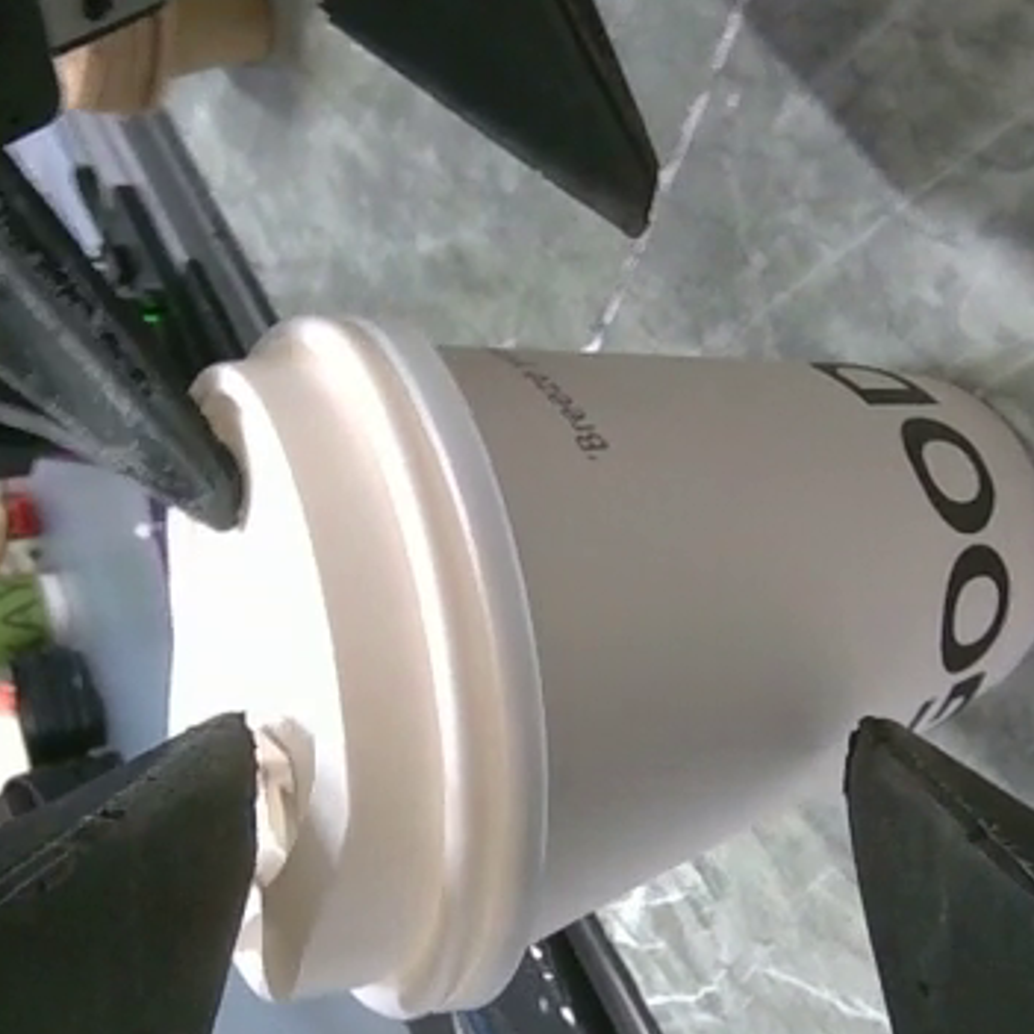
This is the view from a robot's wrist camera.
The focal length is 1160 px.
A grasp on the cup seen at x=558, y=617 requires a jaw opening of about 70 millimetres.
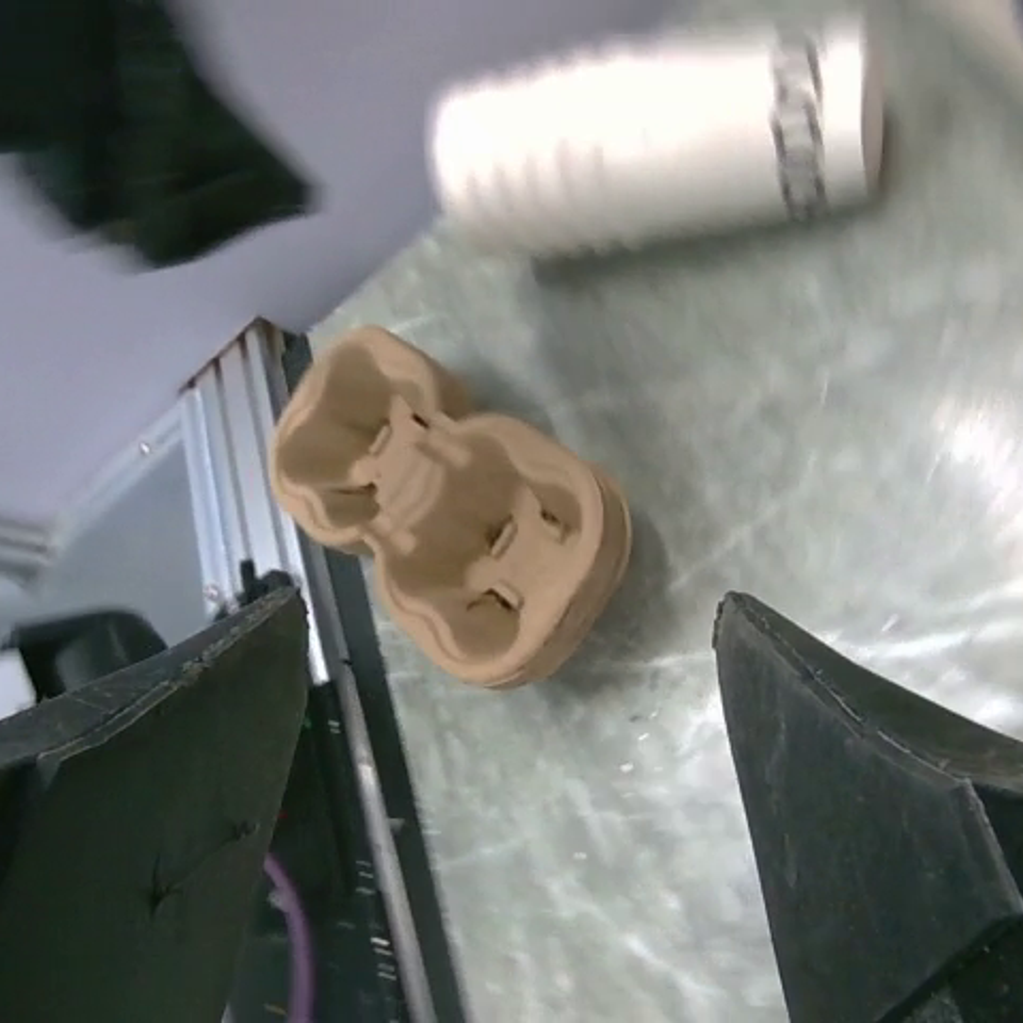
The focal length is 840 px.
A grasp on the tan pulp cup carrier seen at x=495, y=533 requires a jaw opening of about 98 millimetres.
